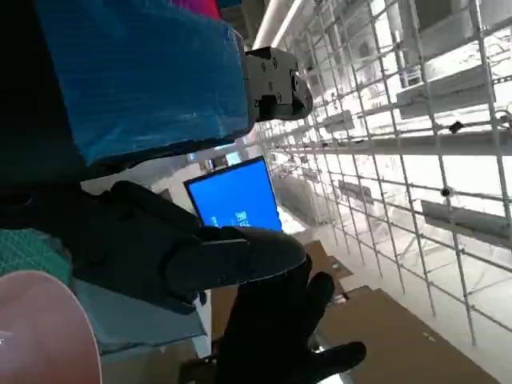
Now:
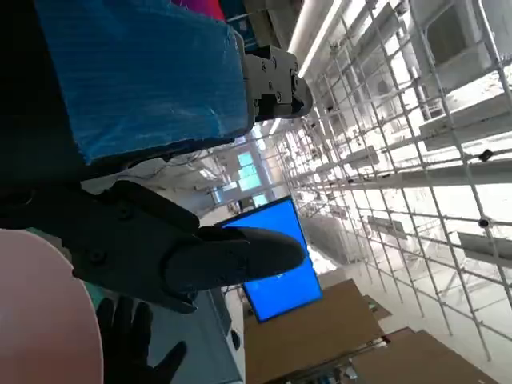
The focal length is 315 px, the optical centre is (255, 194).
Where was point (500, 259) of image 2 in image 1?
[456, 226]
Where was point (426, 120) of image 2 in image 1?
[403, 87]
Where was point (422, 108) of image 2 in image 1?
[401, 75]
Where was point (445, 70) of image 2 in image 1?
[427, 36]
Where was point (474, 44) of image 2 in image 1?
[458, 10]
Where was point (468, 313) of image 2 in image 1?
[421, 274]
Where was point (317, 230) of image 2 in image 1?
[288, 191]
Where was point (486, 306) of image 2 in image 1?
[438, 268]
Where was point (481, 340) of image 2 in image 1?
[429, 298]
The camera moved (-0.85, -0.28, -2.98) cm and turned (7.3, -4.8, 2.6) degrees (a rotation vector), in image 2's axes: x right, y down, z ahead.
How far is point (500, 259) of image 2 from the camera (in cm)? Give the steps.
Match in image 1: (456, 226)
Lens distortion: small
Corrected for the turn = (456, 226) rotated by (-7.3, 4.8, -2.6) degrees = (502, 260)
Parallax in x = 502 − 500 = 2 px, too small to triangulate
Estimated depth ≈ 299.3 cm
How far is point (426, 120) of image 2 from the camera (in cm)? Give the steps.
Match in image 1: (403, 87)
Lens distortion: small
Corrected for the turn = (403, 87) rotated by (-7.3, 4.8, -2.6) degrees = (426, 119)
Parallax in y = 119 − 120 = -1 px, too small to triangulate
Estimated depth ≈ 335.5 cm
